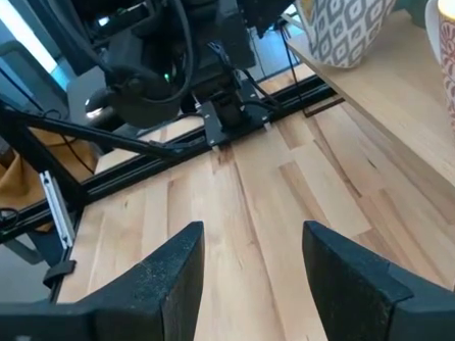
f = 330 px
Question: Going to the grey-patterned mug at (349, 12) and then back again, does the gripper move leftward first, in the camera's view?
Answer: no

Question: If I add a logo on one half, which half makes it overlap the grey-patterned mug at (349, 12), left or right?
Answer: right

